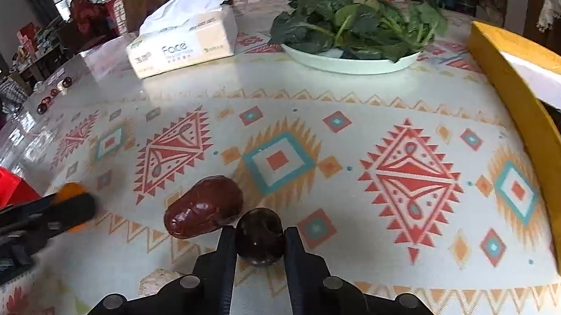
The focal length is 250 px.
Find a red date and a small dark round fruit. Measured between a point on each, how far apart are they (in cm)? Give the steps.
Red date: at (203, 207), depth: about 13.0 cm
Small dark round fruit: at (260, 240), depth: about 11.6 cm
Offset across the image: about 3.2 cm
Depth offset = 13.0 - 11.6 = 1.4 cm
Distance = sqrt(offset across the image^2 + depth offset^2) = sqrt(3.2^2 + 1.4^2) = 3.5 cm
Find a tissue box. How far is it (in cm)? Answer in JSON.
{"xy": [184, 48], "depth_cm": 28.5}
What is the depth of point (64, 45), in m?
2.41
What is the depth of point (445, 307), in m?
0.09
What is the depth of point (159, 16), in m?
0.29
